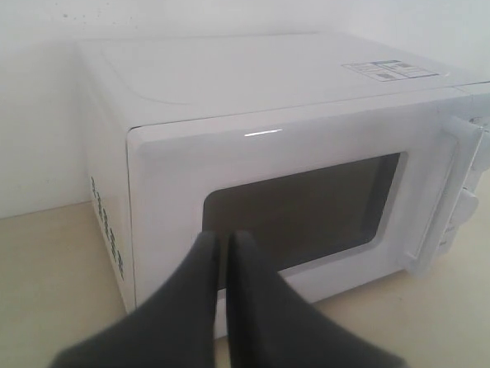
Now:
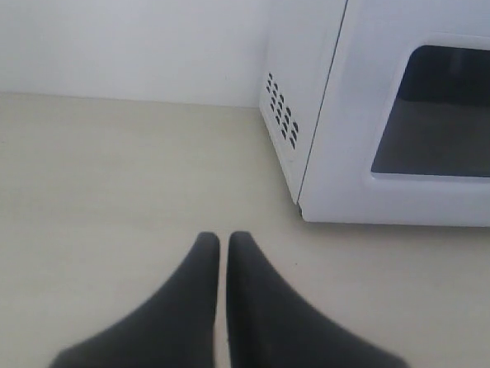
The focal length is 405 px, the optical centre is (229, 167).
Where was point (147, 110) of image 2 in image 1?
out of view
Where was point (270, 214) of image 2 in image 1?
hidden
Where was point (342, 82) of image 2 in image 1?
[144, 240]
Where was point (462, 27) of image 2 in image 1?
[242, 170]
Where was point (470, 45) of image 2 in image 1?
[254, 180]
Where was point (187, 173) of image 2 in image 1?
[13, 327]
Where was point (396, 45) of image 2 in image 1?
[186, 199]
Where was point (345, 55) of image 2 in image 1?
[139, 218]
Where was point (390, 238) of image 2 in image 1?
hidden
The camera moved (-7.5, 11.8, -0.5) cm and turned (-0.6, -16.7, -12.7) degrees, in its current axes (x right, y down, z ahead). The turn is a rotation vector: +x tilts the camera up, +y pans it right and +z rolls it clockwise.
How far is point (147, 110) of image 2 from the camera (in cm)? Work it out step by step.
Same point in image 1: out of view, so can't triangulate
Depth ≈ 63.6 cm
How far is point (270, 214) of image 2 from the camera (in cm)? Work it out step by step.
Same point in image 1: hidden, so can't triangulate
Depth ≈ 44.2 cm
